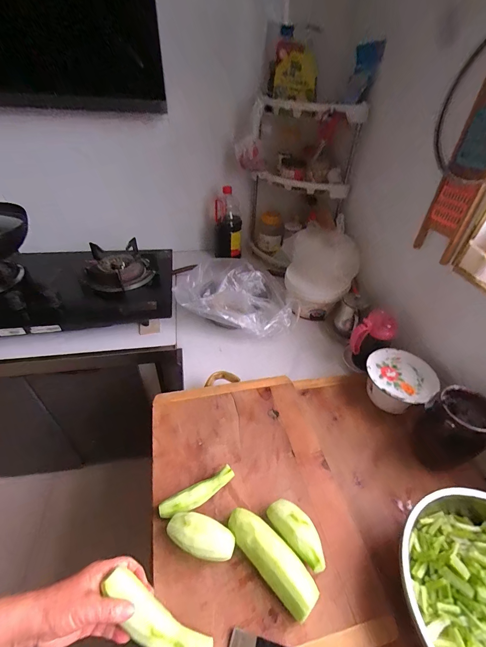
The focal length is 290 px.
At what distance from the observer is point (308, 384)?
2.326ft

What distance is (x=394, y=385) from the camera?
628mm

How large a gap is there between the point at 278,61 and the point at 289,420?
3.399 feet

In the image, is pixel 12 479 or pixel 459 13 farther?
pixel 12 479

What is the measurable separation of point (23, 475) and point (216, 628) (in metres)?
1.243

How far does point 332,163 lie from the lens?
37.45 inches

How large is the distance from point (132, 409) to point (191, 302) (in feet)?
1.678

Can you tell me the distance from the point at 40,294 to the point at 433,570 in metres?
1.043

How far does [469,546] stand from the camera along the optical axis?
40.9 centimetres

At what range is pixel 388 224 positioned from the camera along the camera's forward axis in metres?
0.818

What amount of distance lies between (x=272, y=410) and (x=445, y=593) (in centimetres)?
34.8

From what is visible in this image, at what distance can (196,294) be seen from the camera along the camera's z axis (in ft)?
2.924

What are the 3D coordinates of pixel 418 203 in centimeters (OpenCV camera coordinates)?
(44.8, -30.7, 74.7)

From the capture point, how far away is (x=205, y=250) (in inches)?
49.98

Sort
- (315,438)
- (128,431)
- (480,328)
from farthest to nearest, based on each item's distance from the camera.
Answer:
(128,431), (480,328), (315,438)

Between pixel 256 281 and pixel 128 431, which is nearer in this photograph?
pixel 256 281

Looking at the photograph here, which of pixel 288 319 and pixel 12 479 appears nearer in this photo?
pixel 288 319

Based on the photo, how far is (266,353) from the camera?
32.56 inches

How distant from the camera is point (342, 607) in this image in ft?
1.303

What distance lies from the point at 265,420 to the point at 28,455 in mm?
1084

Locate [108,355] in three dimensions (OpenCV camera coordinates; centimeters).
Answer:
(-37.7, 8.9, 82.2)

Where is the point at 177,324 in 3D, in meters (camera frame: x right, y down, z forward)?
(-0.198, 0.004, 0.880)

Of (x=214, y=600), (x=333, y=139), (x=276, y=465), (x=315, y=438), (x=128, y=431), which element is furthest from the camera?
(x=128, y=431)
